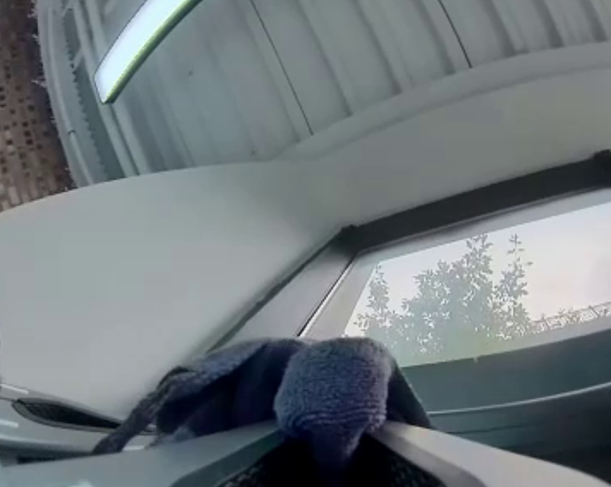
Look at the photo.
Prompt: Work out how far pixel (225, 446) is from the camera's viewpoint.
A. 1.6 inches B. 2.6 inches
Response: B

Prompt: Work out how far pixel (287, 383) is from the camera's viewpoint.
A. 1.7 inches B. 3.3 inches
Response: B

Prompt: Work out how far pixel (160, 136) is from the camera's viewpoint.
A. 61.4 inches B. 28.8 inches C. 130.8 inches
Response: A

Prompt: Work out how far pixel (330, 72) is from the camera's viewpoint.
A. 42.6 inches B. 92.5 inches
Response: A

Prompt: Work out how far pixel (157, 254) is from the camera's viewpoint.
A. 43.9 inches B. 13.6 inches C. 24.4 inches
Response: B

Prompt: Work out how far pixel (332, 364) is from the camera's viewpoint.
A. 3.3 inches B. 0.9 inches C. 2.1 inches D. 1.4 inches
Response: A

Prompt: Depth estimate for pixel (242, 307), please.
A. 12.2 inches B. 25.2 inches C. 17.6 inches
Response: C

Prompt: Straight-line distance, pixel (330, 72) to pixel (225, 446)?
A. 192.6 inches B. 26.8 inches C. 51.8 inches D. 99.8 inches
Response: C

